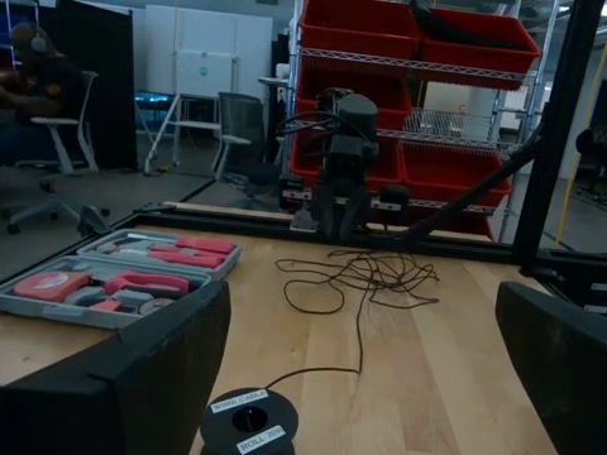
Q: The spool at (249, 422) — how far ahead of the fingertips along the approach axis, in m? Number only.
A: 0.128
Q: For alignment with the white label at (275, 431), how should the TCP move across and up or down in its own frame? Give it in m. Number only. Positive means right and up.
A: [-0.050, -0.168]
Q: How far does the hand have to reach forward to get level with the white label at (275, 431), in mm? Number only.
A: 118
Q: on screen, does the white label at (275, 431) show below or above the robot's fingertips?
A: below
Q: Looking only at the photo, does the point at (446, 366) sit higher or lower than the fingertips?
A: lower
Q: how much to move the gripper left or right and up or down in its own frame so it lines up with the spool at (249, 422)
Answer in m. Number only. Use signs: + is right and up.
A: [-0.069, -0.170]
